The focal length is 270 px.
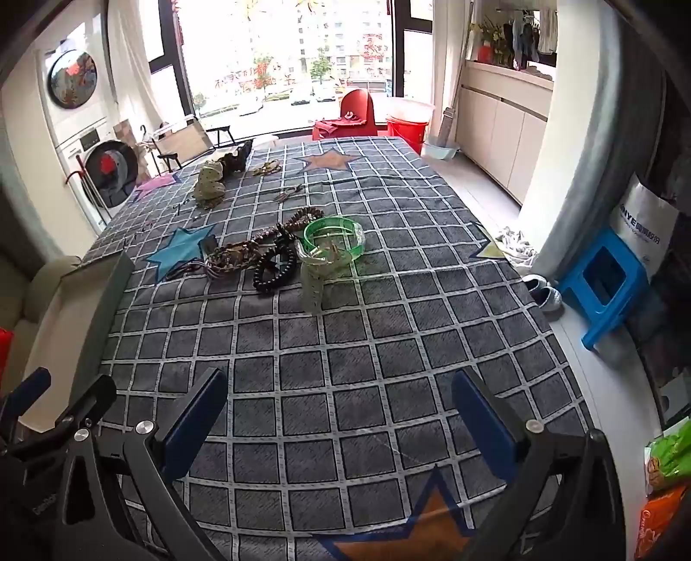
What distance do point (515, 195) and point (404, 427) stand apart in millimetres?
1684

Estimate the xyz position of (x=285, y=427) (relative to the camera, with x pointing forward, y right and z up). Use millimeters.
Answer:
(188, -41, -104)

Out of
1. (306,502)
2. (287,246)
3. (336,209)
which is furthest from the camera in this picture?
(336,209)

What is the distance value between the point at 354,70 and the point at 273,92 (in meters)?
0.677

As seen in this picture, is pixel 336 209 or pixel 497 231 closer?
pixel 336 209

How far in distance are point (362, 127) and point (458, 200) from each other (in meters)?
1.496

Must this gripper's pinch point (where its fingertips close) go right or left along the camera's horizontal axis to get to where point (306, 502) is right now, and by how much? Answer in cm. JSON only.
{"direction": "left", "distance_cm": 2.4}

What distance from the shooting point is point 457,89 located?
144.9 centimetres

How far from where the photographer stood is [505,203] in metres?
1.391

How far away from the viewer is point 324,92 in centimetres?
170.6

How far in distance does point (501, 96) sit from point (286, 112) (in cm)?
165.9

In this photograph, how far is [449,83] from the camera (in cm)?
142.9

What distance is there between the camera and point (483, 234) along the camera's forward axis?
0.325m

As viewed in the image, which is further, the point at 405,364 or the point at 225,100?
the point at 225,100

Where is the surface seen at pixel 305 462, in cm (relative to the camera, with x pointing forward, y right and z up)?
(16.9, -2.4, -12.6)

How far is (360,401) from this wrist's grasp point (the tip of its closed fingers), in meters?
0.088

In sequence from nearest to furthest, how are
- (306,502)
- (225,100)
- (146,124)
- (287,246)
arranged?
1. (306,502)
2. (287,246)
3. (146,124)
4. (225,100)

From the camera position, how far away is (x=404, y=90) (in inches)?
65.26

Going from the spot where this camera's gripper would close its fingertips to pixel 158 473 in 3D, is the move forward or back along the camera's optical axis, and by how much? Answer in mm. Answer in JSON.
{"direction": "back", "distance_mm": 84}

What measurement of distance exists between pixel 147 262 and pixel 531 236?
150.7 cm

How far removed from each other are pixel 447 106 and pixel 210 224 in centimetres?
210.2

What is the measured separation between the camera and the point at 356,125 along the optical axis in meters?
1.499

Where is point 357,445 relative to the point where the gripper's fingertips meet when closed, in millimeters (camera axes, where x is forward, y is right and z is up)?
(47, 13, -77)

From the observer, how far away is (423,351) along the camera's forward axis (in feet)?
0.738

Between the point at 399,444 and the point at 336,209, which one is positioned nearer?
the point at 399,444

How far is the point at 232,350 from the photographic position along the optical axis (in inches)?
9.28

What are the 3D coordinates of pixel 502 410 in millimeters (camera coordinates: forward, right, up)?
(70, 55, -39)
